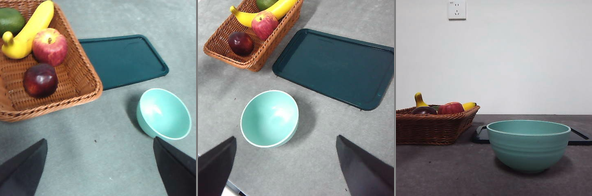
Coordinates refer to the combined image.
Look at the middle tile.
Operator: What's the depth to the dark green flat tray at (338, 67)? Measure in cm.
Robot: It's about 42.8 centimeters away.
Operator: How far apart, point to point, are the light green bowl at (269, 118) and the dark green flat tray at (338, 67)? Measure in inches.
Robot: Roughly 7.7 inches.
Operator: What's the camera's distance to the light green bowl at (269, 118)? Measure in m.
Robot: About 0.416 meters from the camera.
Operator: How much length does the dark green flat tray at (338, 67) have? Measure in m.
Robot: 0.270 meters.
